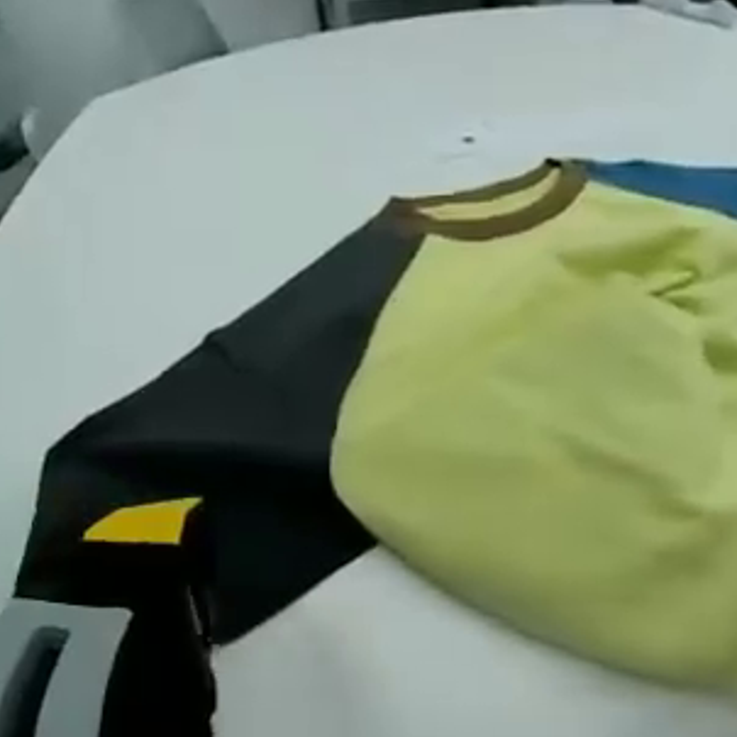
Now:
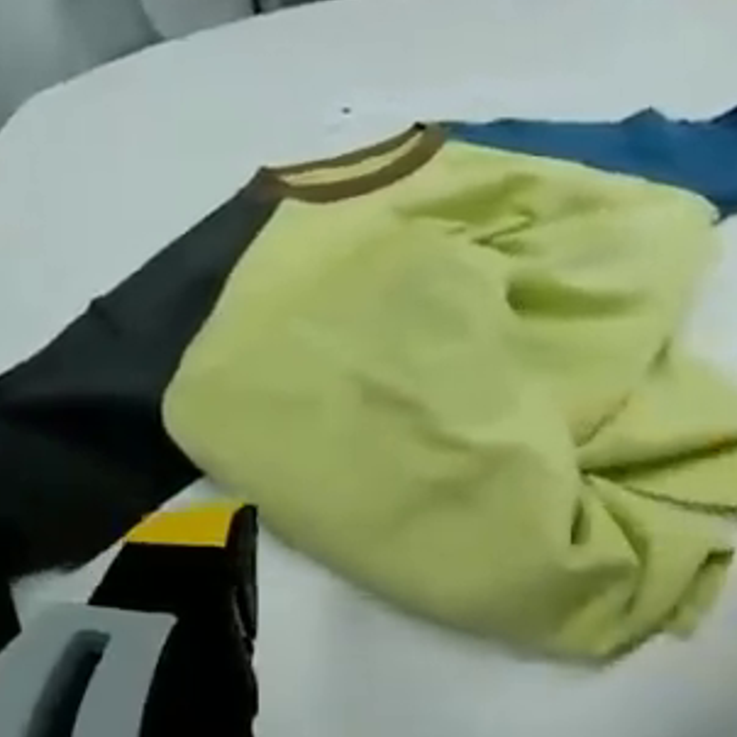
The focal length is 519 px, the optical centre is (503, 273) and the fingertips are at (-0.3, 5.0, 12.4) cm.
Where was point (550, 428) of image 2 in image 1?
out of view
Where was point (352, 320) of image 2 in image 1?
[548, 375]
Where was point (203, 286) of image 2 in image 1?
[347, 326]
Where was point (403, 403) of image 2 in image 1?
[616, 467]
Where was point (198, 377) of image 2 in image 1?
[370, 431]
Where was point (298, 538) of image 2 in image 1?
[484, 601]
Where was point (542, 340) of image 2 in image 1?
[735, 399]
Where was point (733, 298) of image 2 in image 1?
out of view
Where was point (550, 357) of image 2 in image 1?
out of view
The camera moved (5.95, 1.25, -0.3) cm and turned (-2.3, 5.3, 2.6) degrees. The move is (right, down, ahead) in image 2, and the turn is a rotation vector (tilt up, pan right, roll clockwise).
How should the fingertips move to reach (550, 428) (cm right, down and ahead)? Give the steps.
Same point in image 1: out of view, so can't triangulate
Depth ≈ 15.8 cm
Right of the camera ≈ 1.5 cm
Down from the camera ≈ 4.9 cm
From the fingertips = (right, down, depth) - fingertips = (1.5, 4.9, 15.8) - (-0.3, 5.0, 12.4) = (1.8, -0.1, 3.4) cm
Between the fingers? no
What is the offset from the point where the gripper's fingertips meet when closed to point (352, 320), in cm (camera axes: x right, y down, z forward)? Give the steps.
Same point in image 1: (548, 375)
Lens distortion: small
Without the rotation = (548, 375) rotated by (2.3, -5.3, -2.6) degrees = (504, 352)
Parallax in x = 504 - 352 = 152 px
Pixels from centre = 504 - 503 = 1 px
Depth = (focal length × move right - pixels from centre × move ahead) / parallax = (519 × 5.95 - 1 × (-0.3)) / 152 = (3088.05 - (-0.3)) / 152 = 3088.35 / 152 = 20.3 cm
Right of the camera ≈ -6.1 cm
Down from the camera ≈ 1.9 cm
From the fingertips = (right, down, depth) - fingertips = (-6.1, 1.9, 20.3) - (-0.3, 5.0, 12.4) = (-5.8, -3.1, 7.9) cm
Between the fingers? no
